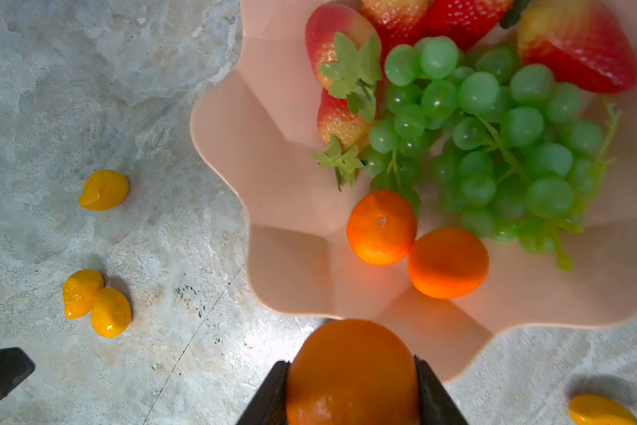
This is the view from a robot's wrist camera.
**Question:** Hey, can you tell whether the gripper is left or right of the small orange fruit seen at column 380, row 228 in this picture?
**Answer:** Left.

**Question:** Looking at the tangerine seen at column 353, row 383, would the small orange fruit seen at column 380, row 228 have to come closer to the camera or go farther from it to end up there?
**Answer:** Closer.

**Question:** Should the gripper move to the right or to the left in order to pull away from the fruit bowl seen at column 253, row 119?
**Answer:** Right.

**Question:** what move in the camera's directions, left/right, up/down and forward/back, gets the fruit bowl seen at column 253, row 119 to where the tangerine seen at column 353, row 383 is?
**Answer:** Right: 6.1 cm, down: 9.8 cm, back: 10.0 cm.

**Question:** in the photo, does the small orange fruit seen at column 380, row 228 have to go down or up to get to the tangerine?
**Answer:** Down.

